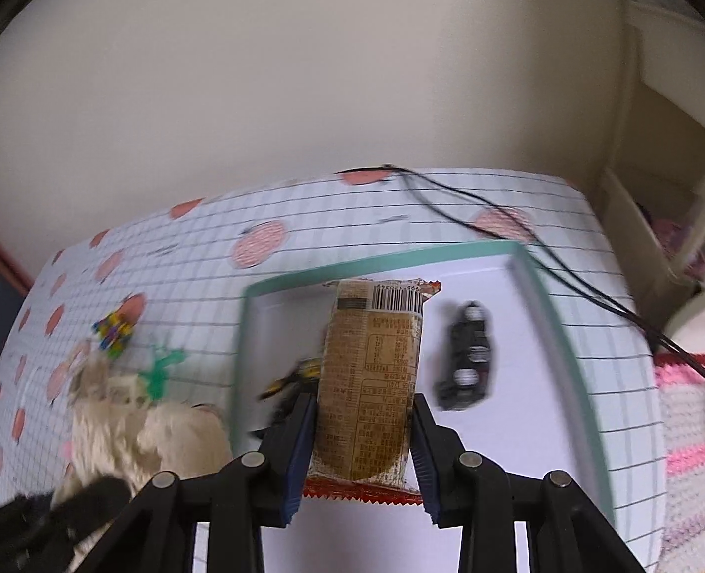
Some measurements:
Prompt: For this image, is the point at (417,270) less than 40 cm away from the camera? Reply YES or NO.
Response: YES

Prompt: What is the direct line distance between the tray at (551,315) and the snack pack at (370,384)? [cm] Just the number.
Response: 15.5

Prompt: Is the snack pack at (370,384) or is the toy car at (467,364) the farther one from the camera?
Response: toy car

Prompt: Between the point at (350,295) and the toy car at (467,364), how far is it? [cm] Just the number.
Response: 9.1

